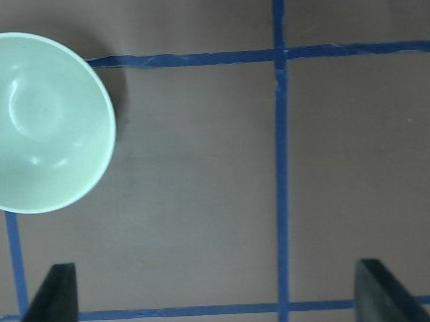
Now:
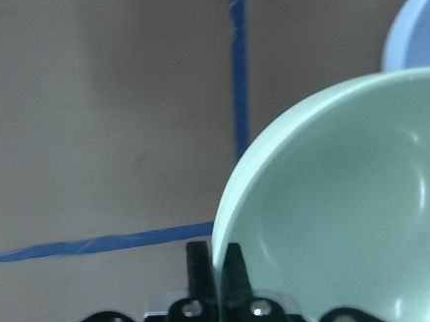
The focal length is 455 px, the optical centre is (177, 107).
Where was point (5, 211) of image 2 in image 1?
[89, 26]
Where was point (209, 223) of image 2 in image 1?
[247, 50]
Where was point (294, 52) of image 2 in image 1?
out of view
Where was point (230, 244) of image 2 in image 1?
on the gripper
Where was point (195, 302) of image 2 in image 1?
on the gripper
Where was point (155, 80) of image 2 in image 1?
out of view
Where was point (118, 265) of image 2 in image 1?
[172, 79]
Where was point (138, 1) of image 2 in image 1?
out of view
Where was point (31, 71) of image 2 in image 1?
out of view
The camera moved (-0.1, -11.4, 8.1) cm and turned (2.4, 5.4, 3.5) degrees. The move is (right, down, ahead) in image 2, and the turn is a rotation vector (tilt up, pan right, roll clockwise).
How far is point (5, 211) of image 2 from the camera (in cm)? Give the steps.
Match in image 1: (89, 26)
Lens distortion: small
Without the rotation = (89, 26) rotated by (-2.4, -5.4, -3.5) degrees = (40, 51)
Disparity in y = 51 - 211 = -160 px
Pixels from centre = 51 - 107 = -56 px
Depth = (focal length × move down - pixels from centre × move ahead) / disparity = (455 × (-11.4) - (-56) × 8.1) / (-160) = (-5187 - (-453.6)) / (-160) = -4733.4 / (-160) = 29.6 cm
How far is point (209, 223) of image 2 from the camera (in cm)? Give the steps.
Match in image 1: (247, 50)
Lens distortion: small
Without the rotation = (247, 50) rotated by (-2.4, -5.4, -3.5) degrees = (200, 67)
Disparity in y = 67 - 223 = -156 px
Pixels from centre = 67 - 107 = -40 px
Depth = (focal length × move down - pixels from centre × move ahead) / disparity = (455 × (-11.4) - (-40) × 8.1) / (-156) = (-5187 - (-324)) / (-156) = -4863 / (-156) = 31.2 cm
